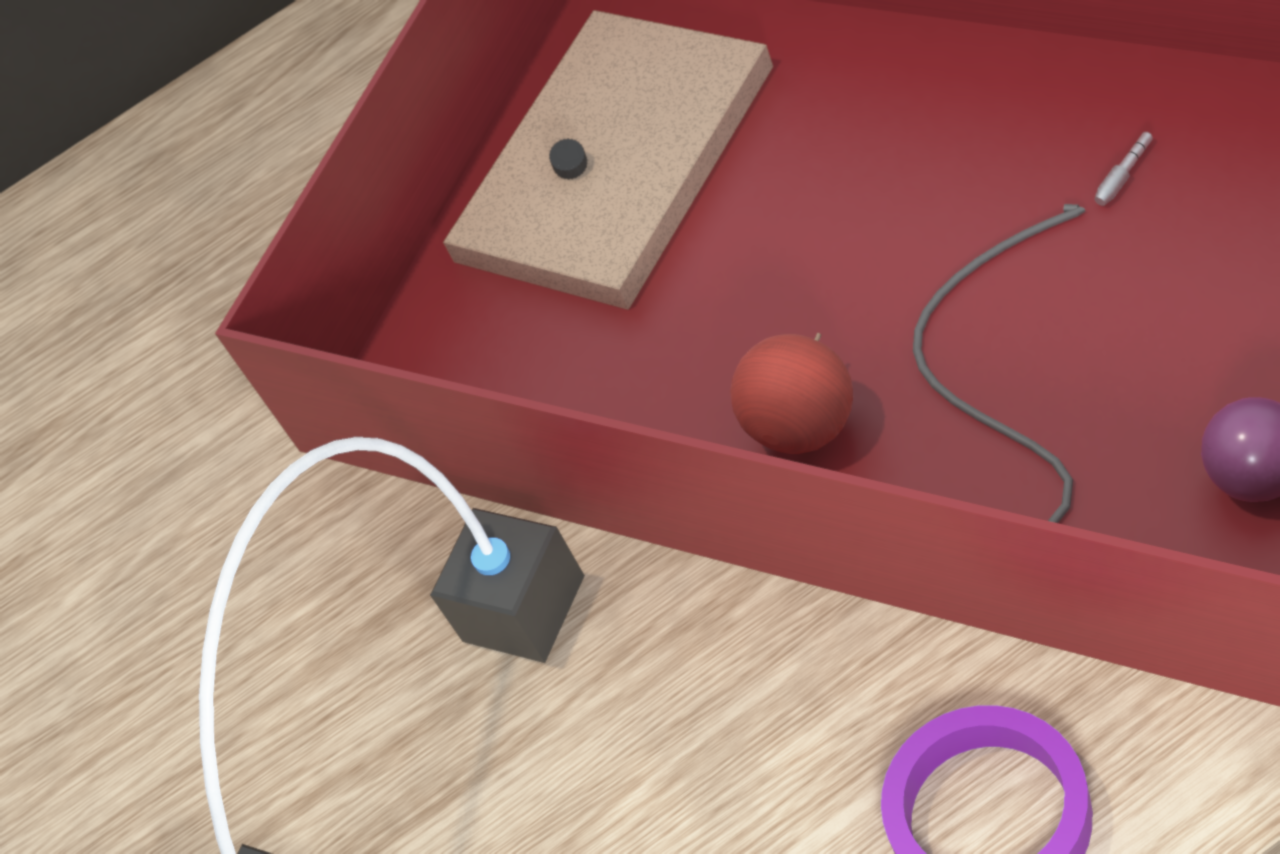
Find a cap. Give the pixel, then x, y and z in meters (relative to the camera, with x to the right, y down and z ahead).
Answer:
(568, 158), at (-0.043, -0.162, 1.310)

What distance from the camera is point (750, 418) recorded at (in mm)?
1153

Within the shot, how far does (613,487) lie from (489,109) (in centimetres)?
34.9

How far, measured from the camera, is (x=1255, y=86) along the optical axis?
4.084 feet

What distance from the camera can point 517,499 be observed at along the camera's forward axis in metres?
1.211

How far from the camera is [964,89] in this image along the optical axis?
51.29 inches

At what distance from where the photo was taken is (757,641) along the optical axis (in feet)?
3.715

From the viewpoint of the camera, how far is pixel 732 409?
1216 mm

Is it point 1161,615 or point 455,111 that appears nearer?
point 1161,615

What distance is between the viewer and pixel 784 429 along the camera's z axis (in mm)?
1145

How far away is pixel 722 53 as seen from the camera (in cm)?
134.4

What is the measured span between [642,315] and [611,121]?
0.141 m

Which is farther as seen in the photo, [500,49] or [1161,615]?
[500,49]

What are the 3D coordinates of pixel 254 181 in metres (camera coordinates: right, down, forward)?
(-0.254, -0.162, 1.428)

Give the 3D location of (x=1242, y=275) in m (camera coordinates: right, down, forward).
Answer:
(0.327, -0.082, 1.175)

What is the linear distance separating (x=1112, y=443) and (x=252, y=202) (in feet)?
1.952

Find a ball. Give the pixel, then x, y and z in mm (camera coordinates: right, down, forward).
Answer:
[1244, 449], at (296, 11, 1060)

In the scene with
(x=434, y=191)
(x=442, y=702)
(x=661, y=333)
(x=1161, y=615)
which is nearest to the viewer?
(x=1161, y=615)

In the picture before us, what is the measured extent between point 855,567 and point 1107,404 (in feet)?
0.556
